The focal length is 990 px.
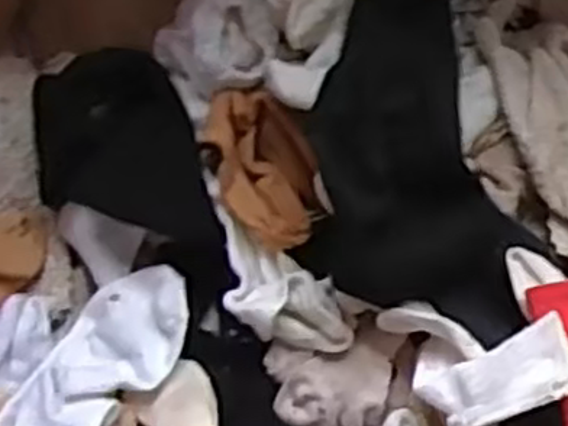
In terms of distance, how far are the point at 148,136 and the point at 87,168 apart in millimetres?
41

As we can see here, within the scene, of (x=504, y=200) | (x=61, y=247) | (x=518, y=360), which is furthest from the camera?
(x=61, y=247)

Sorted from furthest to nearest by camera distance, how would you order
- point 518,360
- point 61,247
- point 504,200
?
point 61,247 > point 504,200 > point 518,360

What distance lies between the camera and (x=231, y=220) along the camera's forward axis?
0.615 meters

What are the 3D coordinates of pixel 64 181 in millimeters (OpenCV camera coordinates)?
(-131, -19, 634)

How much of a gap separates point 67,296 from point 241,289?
123mm

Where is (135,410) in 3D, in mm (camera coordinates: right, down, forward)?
(-86, 116, 610)

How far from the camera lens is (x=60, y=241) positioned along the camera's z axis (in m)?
0.663

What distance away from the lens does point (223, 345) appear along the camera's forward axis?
2.060 feet

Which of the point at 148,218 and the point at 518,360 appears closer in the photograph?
the point at 518,360

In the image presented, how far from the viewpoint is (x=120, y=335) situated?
0.620 meters

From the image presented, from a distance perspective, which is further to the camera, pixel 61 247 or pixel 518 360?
pixel 61 247

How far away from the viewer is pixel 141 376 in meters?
0.603

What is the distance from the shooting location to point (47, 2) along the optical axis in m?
0.799

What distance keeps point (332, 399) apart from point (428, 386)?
80mm

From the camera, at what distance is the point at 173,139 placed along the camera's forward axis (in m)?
0.636

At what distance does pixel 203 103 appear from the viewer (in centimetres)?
64.5

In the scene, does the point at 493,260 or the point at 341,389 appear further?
the point at 341,389

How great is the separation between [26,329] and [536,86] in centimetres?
34.6

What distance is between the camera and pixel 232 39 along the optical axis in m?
0.634

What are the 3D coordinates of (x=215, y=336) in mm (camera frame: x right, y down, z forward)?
(-41, 77, 635)

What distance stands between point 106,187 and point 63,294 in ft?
0.258

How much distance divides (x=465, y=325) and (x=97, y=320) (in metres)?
0.226
